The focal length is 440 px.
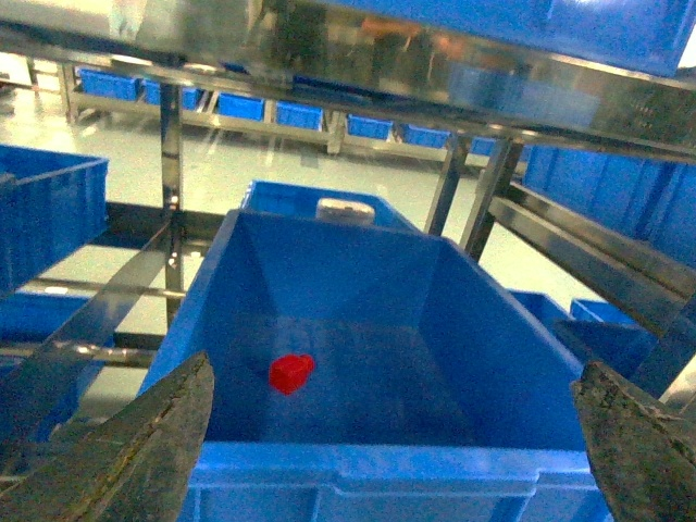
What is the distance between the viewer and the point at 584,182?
945mm

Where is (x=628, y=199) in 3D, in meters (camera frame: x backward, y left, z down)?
(-0.824, -0.518, -0.136)

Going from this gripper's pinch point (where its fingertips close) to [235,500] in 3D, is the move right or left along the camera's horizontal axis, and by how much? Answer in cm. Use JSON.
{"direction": "left", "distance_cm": 7.6}

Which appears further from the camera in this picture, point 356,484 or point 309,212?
point 309,212

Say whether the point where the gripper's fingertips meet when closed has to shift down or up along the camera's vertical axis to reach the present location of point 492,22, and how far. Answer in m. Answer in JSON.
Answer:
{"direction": "up", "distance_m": 0.164}

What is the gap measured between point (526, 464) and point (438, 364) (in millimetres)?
404

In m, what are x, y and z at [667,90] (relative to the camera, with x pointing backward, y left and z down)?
(-0.262, -0.188, -0.109)

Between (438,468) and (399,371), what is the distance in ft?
1.301

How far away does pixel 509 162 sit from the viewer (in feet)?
3.252

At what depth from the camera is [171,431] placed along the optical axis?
79 millimetres

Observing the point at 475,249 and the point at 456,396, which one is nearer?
the point at 456,396

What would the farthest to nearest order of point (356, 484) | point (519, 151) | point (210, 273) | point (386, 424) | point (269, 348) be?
1. point (519, 151)
2. point (269, 348)
3. point (386, 424)
4. point (210, 273)
5. point (356, 484)

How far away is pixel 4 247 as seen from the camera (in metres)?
0.626

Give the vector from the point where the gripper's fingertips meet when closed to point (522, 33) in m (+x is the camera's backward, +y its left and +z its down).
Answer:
(-0.150, -0.088, -0.161)

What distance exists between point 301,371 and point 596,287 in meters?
0.499

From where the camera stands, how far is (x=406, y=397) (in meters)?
0.589

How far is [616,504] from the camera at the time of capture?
3.37 inches

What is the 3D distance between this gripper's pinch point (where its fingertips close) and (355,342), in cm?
59.2

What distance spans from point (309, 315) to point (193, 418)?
641 mm

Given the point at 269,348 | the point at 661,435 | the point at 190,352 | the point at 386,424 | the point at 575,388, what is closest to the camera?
the point at 661,435

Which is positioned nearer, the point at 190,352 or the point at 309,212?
the point at 190,352

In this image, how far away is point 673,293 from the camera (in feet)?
1.975

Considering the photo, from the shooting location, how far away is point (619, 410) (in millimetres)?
84

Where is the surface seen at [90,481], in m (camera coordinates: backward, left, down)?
(-0.062, 0.038, 0.030)

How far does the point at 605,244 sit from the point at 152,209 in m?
0.955

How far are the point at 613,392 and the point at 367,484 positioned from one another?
6.90 inches

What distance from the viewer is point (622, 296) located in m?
0.654
